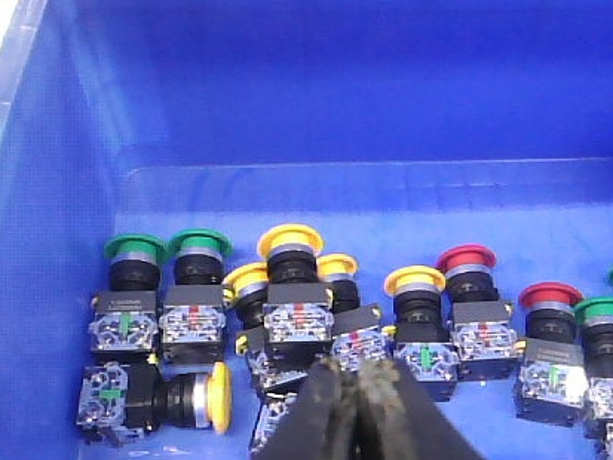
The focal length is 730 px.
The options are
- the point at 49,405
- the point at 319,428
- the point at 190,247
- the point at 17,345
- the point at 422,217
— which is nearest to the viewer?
the point at 319,428

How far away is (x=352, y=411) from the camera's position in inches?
3.83

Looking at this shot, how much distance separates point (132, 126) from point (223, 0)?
0.116 m

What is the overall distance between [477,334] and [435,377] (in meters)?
0.037

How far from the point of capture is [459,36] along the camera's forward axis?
0.438 meters

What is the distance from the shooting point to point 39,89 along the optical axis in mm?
366

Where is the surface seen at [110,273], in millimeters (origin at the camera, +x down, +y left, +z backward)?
(26, 113, -434)

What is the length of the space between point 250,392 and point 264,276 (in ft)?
0.219

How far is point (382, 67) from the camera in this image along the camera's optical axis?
0.456m

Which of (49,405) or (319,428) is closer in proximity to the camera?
(319,428)

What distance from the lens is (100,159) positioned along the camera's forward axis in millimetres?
465

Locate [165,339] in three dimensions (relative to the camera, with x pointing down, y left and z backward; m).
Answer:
(0.060, 0.077, -0.405)

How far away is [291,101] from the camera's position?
0.476m

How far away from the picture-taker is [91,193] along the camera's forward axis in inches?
17.34

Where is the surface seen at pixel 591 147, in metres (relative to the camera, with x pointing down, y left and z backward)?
(-0.060, -0.206, -0.520)

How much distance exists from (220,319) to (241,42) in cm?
16.3

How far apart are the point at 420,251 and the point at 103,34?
0.766 feet

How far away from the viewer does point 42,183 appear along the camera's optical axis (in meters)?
0.364

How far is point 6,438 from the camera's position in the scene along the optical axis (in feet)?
1.001

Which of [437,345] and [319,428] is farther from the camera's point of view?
[437,345]

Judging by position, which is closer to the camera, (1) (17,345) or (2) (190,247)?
(1) (17,345)

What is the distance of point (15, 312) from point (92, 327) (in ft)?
0.287

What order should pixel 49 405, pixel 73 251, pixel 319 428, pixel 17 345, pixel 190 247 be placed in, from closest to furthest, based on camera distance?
pixel 319 428 < pixel 17 345 < pixel 49 405 < pixel 73 251 < pixel 190 247
